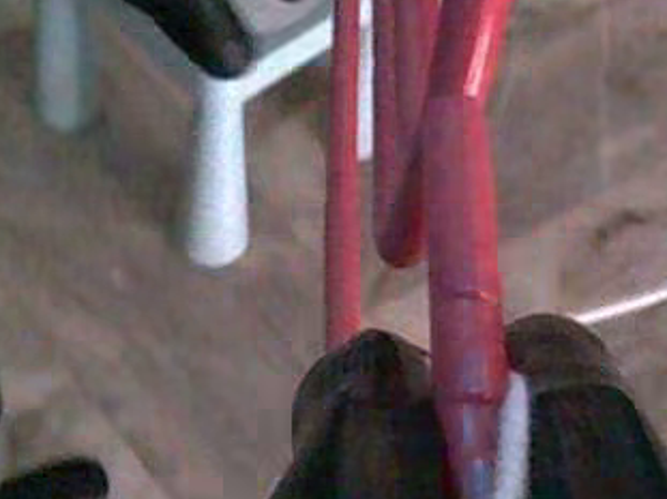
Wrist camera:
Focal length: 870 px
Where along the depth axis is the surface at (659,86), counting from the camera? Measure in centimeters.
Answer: About 127.2 cm
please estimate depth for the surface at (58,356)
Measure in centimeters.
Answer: About 91.5 cm
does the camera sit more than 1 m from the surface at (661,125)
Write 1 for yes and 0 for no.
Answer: 1
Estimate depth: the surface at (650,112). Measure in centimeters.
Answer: About 123.8 cm
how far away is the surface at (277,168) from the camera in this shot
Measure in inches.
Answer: About 42.4 in
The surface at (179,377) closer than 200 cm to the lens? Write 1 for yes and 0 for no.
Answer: 1
